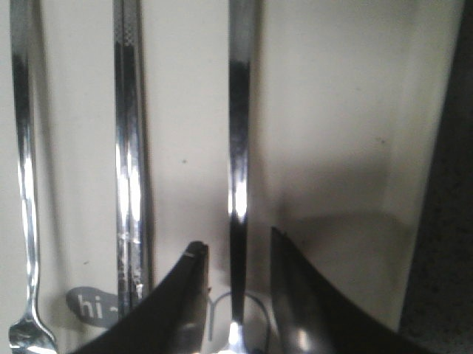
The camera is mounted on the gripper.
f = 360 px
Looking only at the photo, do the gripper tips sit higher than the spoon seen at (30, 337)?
Yes.
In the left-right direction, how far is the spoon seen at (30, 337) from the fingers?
8.6cm left.
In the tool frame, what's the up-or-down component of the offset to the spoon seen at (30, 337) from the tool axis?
4.6cm down.
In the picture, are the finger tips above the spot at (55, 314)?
Yes.
